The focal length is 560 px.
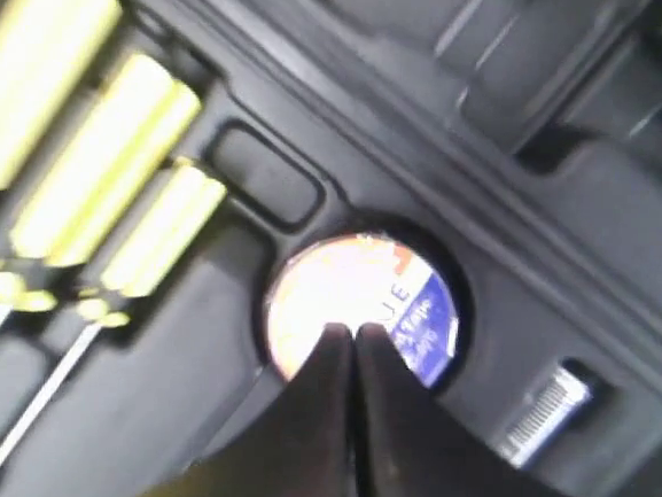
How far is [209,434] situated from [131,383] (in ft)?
0.087

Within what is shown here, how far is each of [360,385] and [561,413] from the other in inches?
3.72

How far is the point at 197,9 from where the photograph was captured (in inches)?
5.25

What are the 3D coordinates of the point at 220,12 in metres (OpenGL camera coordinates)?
(-0.026, 0.056, -0.133)

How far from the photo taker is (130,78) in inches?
5.66

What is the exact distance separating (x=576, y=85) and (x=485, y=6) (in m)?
0.035

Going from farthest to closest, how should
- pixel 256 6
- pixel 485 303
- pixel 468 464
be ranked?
pixel 485 303, pixel 256 6, pixel 468 464

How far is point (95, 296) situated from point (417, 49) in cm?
10.8

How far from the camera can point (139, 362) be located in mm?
162

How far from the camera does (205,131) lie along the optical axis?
0.151 m

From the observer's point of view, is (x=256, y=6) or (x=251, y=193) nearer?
(x=256, y=6)

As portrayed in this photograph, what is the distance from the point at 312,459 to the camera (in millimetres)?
68

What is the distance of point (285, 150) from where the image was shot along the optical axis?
0.504ft

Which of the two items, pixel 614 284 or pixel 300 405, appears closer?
pixel 300 405

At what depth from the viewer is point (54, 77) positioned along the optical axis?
5.59 inches

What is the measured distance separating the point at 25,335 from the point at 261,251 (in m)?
0.071

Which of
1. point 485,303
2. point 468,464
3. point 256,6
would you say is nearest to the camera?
point 468,464

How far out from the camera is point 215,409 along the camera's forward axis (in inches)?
6.48

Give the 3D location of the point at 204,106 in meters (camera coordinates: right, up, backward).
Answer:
(-0.034, 0.038, -0.151)

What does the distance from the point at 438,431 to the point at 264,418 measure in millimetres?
24

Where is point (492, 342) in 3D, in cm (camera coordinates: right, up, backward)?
(4.5, -2.6, -15.7)

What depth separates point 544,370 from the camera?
160 mm

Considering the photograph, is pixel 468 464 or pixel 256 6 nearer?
pixel 468 464
